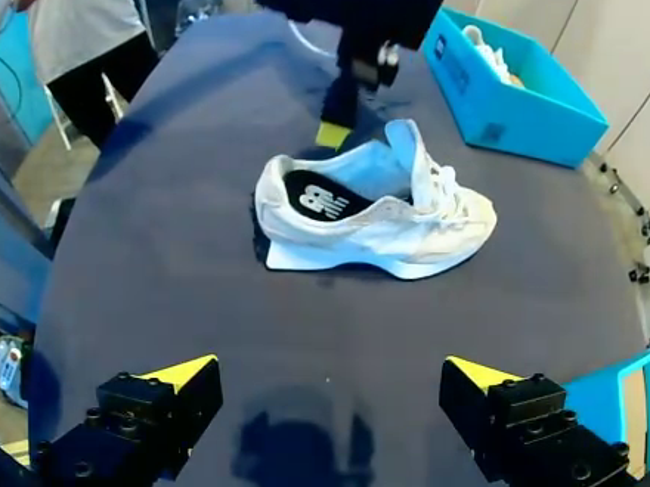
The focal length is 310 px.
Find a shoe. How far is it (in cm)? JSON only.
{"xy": [371, 219], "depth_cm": 27.5}
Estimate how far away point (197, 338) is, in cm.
30.1
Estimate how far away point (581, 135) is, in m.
0.425
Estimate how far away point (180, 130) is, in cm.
44.6
